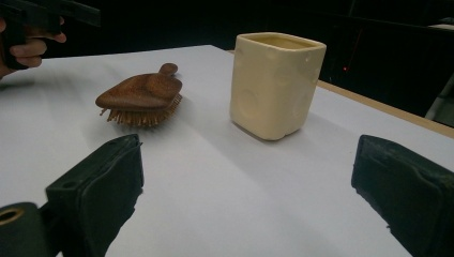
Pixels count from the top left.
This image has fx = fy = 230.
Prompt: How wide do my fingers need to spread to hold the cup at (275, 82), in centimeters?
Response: 9.8 centimeters

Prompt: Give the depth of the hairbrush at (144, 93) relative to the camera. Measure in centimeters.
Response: 25.0 centimeters

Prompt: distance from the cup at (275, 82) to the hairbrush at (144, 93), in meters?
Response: 0.140 meters

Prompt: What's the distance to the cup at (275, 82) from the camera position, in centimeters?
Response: 23.2 centimeters

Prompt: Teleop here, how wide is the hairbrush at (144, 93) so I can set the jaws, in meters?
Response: 0.097 meters

